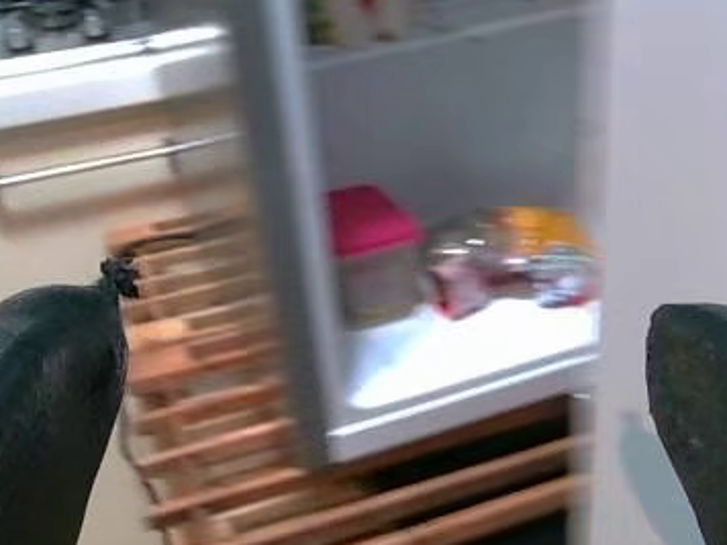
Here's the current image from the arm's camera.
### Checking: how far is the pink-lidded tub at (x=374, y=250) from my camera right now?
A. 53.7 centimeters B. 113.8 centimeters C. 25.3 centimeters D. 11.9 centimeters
A

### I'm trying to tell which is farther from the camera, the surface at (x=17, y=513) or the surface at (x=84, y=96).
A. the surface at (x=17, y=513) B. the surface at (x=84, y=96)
B

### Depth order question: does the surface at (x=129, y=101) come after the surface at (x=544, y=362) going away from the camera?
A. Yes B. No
A

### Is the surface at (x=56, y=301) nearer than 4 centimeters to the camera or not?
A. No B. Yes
A

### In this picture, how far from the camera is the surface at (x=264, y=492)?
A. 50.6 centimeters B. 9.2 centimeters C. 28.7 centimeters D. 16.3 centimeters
A

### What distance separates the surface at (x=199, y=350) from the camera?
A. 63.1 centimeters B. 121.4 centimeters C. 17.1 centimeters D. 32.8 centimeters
A

